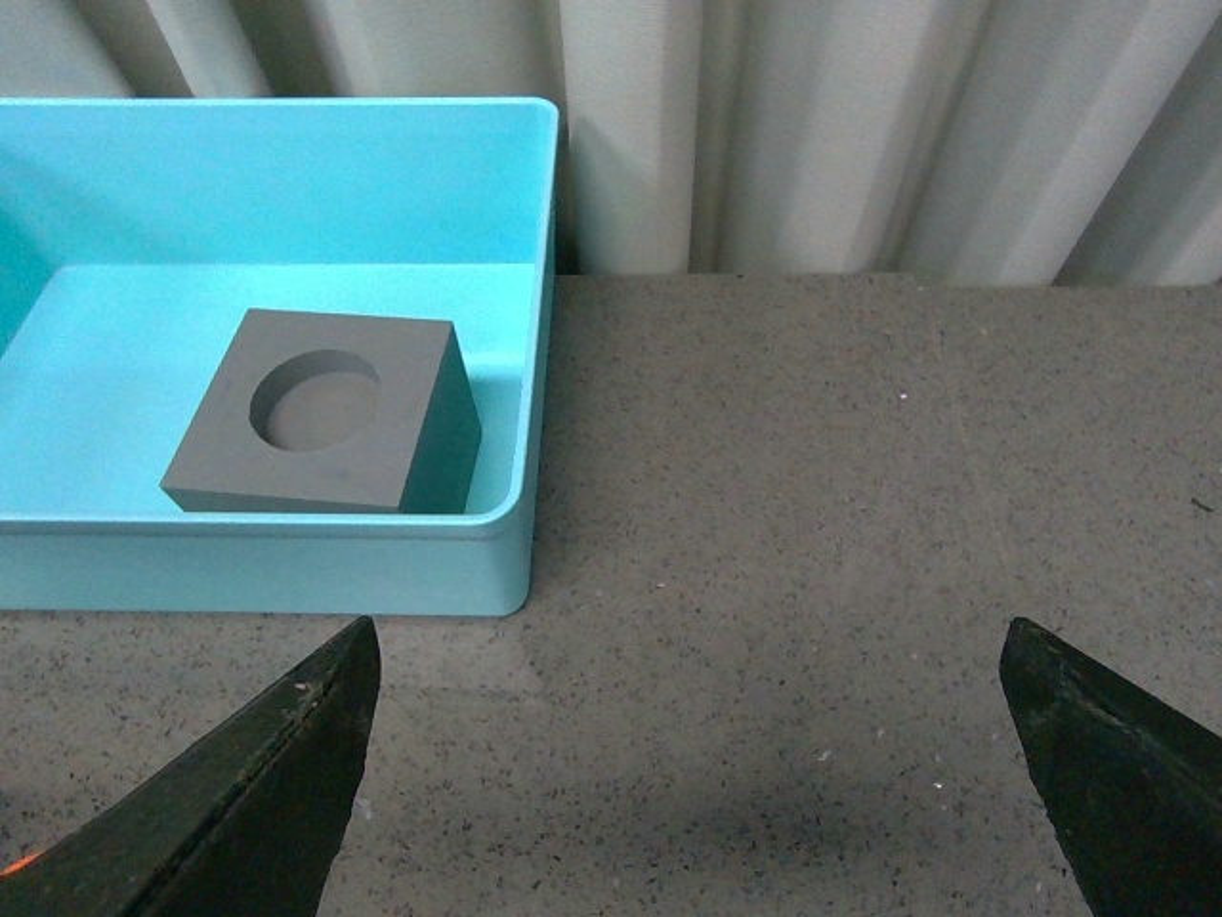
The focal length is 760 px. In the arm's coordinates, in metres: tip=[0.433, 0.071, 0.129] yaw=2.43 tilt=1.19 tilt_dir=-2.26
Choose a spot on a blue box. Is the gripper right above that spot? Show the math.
Blue box: at (159, 220)
Going straight down, the gripper lands at: (660, 901)
Offset right in the image ≈ -0.274 m
Offset up in the image ≈ 0.327 m
Image right, in the arm's axes = (cos(yaw), sin(yaw)) = (cos(2.43), sin(2.43)) = (-0.757, 0.653)
Image up, in the arm's axes = (-sin(yaw), cos(yaw)) = (-0.653, -0.757)
Move = offset right × image right + offset up × image up = -0.274 × (-0.757, 0.653) + 0.327 × (-0.653, -0.757) = (-0.006, -0.426) m
Goal = tip + move = (0.433, 0.071) + (-0.006, -0.426) = (0.427, -0.355) m
Length of the move = √((-0.006)² + (-0.426)²) = 0.426 m
Lined up (within 0.02 m)? 0.426 ≥ 0.02, so no
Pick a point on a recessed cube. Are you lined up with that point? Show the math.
Recessed cube: at (329, 411)
Going straight down, the gripper lands at: (660, 901)
Offset right in the image ≈ -0.128 m
Offset up in the image ≈ 0.159 m
Image right, in the arm's axes = (cos(yaw), sin(yaw)) = (cos(2.43), sin(2.43)) = (-0.757, 0.653)
Image up, in the arm's axes = (-sin(yaw), cos(yaw)) = (-0.653, -0.757)
Move = offset right × image right + offset up × image up = -0.128 × (-0.757, 0.653) + 0.159 × (-0.653, -0.757) = (-0.007, -0.204) m
Goal = tip + move = (0.433, 0.071) + (-0.007, -0.204) = (0.426, -0.133) m
Length of the move = √((-0.007)² + (-0.204)²) = 0.204 m
Lined up (within 0.02 m)? 0.204 ≥ 0.02, so no
